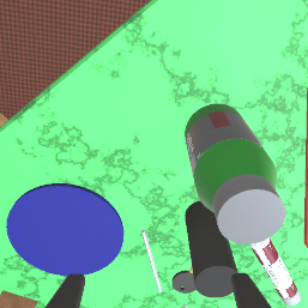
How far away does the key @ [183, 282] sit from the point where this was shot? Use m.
roughly 0.291 m
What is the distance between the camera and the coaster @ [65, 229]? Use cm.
roughly 26.2 cm
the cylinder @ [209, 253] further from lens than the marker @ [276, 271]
no
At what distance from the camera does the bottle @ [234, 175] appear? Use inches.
roughly 6.0 in
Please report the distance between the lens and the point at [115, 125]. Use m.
roughly 0.228 m
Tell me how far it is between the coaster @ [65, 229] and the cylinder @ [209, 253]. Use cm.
roughly 11.9 cm
